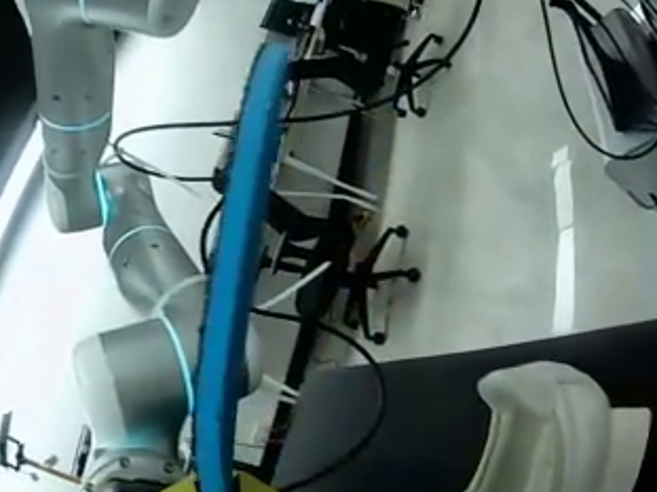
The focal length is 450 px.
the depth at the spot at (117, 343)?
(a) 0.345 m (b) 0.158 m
(a) 0.345 m
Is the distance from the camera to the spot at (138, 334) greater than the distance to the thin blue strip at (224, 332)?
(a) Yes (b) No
(a) Yes
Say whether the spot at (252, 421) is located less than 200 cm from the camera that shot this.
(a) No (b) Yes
(a) No
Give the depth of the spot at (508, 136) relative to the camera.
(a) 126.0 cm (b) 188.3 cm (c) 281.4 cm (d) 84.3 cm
(b) 188.3 cm
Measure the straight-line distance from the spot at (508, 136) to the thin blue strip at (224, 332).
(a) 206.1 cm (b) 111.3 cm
(a) 206.1 cm
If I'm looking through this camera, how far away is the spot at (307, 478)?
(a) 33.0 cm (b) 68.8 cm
(b) 68.8 cm
